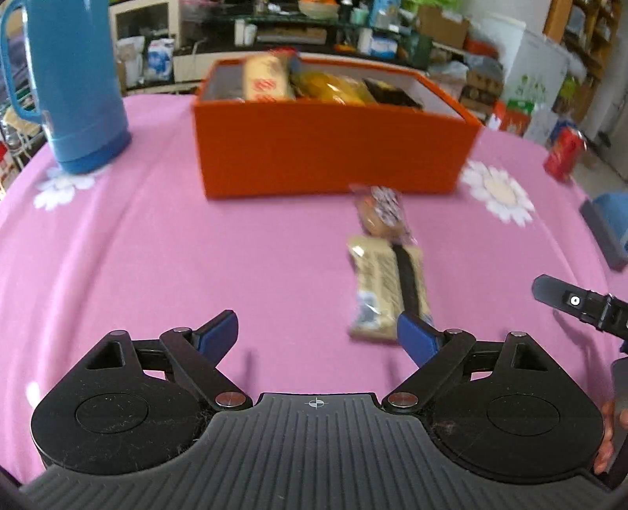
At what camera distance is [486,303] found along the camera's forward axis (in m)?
0.234

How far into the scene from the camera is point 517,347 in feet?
0.255

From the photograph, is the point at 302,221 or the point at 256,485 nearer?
the point at 256,485

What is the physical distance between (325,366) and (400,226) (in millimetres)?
139

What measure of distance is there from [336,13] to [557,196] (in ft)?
4.699

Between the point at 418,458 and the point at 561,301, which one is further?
the point at 561,301

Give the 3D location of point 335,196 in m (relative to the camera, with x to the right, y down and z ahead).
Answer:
(0.016, -0.052, 0.300)

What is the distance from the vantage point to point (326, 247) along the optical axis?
0.256 metres

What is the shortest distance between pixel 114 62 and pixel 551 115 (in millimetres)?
2352

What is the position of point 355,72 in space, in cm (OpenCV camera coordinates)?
(4.9, -24.1, 35.0)

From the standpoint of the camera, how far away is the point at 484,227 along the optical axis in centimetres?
30.4

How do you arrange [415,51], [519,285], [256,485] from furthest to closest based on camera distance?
[415,51] → [519,285] → [256,485]

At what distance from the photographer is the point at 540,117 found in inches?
56.16

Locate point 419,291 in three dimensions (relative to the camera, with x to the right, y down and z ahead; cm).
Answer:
(7.5, 3.4, 21.0)

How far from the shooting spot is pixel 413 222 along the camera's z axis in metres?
0.292

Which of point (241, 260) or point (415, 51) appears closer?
point (241, 260)

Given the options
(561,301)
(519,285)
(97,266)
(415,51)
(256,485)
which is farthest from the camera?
(415,51)

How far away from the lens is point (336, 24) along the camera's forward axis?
121.6cm

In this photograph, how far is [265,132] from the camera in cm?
23.1

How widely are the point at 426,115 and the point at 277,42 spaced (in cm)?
142.6

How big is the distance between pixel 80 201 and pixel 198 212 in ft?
0.551

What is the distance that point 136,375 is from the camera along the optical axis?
0.061m

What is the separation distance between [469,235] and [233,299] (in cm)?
24.9
